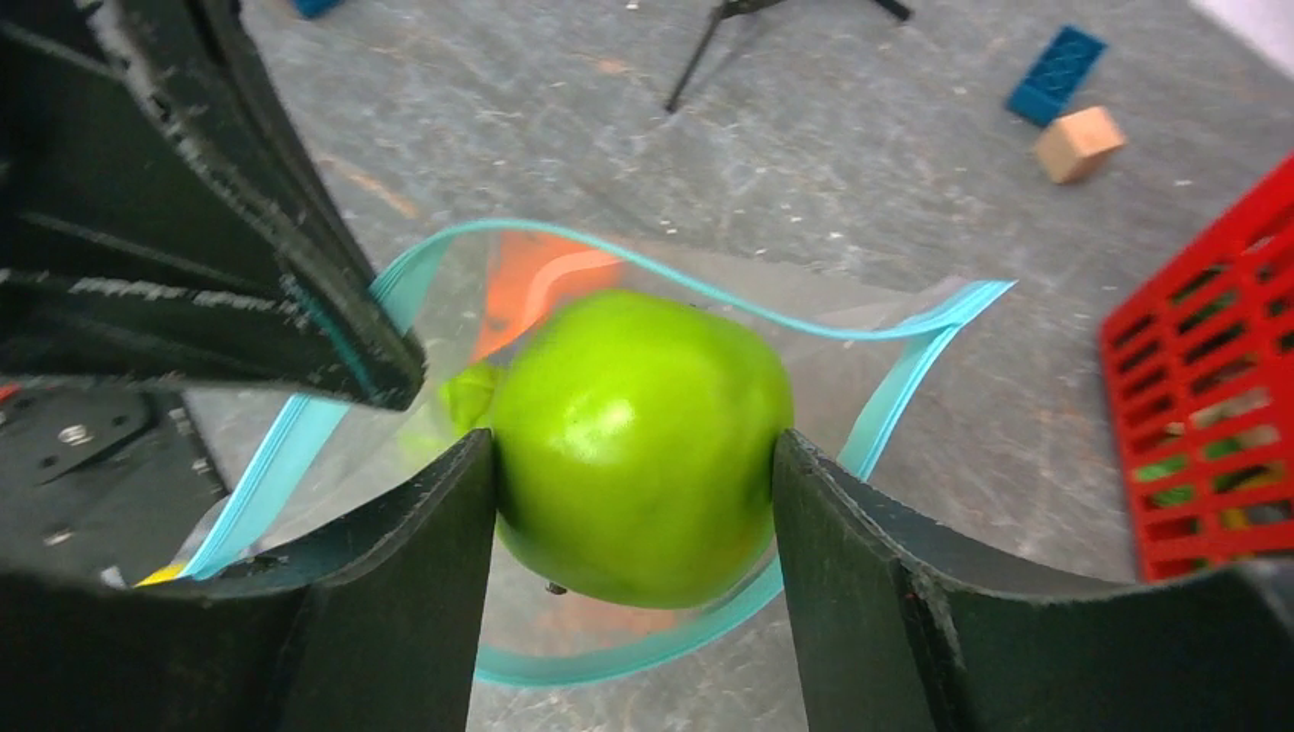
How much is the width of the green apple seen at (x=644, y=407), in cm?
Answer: 6.2 cm.
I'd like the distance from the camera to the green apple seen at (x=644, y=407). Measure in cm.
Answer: 13.2 cm.
